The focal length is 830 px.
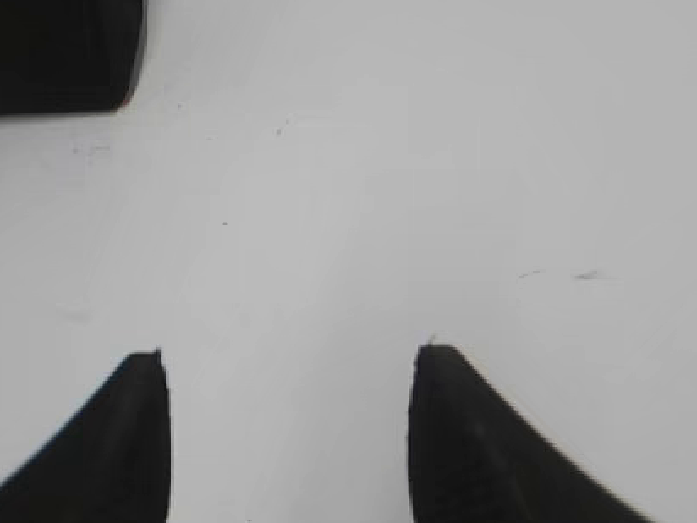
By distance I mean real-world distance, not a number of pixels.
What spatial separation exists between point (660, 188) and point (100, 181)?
29.2 cm

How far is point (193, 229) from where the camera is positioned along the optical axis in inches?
16.16

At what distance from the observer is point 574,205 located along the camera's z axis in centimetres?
43.5

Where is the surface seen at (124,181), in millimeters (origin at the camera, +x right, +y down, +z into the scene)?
(-116, -41, 423)

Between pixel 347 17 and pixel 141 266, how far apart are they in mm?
209

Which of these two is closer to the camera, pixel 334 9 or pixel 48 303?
pixel 48 303

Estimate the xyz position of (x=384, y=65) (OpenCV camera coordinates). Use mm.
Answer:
(21, -114, 482)

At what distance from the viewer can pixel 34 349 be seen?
369mm

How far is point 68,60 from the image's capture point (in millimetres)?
414

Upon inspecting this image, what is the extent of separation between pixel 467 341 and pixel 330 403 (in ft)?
0.234

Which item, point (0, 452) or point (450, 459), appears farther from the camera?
point (0, 452)

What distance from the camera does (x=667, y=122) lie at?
1.548 ft

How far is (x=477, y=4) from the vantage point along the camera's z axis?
0.516 m

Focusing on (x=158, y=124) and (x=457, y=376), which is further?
(x=158, y=124)

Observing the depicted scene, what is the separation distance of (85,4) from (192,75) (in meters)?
0.085

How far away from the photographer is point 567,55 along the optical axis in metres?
0.496

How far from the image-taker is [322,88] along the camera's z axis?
0.469m

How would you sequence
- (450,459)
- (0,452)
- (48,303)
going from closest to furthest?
(450,459)
(0,452)
(48,303)

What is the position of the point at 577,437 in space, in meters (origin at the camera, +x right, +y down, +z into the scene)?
(0.098, 0.076, 0.366)

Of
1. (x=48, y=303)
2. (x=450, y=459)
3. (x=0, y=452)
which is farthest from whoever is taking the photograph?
(x=48, y=303)

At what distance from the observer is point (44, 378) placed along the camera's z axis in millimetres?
362

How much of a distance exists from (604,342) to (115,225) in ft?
0.790

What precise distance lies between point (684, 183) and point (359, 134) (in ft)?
0.565
